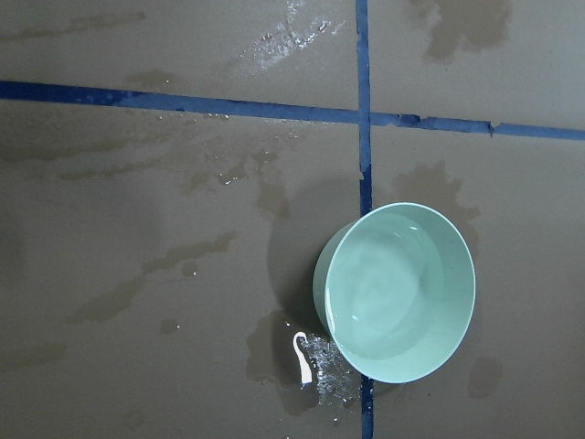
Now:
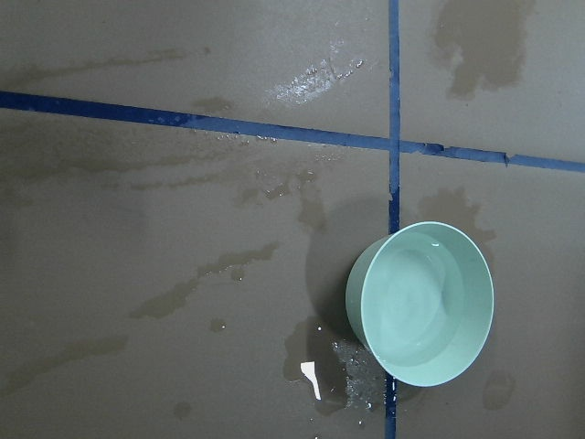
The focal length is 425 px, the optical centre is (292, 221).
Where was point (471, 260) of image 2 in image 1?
[450, 242]
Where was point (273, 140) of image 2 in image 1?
[224, 117]
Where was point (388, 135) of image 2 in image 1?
[356, 107]
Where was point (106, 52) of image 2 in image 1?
[20, 22]
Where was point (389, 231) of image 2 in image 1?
[361, 214]
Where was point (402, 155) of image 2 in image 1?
[373, 128]
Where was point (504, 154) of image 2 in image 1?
[488, 123]
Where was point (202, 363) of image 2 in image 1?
[153, 368]
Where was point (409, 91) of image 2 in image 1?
[379, 55]
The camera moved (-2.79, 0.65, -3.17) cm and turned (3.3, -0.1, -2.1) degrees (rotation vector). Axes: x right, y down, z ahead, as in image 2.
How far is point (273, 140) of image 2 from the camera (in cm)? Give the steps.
Match in image 1: (224, 117)
Lens distortion: small
Corrected for the turn = (224, 117) rotated by (-3.3, 0.1, 2.1) degrees = (229, 140)
Parallax in x = 229 − 273 = -44 px
Pixels from centre = 229 − 292 = -63 px
Depth = (focal length × move right − pixels from centre × move ahead) / parallax = (425 × (-2.79) − (-63) × (-3.17)) / (-44) = (-1185.75 − 199.71) / (-44) = -1385.46 / (-44) = 31.5 cm
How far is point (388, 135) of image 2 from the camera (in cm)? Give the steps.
Match in image 1: (356, 107)
Lens distortion: small
Corrected for the turn = (356, 107) rotated by (-3.3, 0.1, 2.1) degrees = (360, 135)
Parallax in x = 360 − 388 = -28 px
Pixels from centre = 360 − 292 = 68 px
Depth = (focal length × move right − pixels from centre × move ahead) / parallax = (425 × (-2.79) − 68 × (-3.17)) / (-28) = (-1185.75 − (-215.56)) / (-28) = -970.19 / (-28) = 34.6 cm
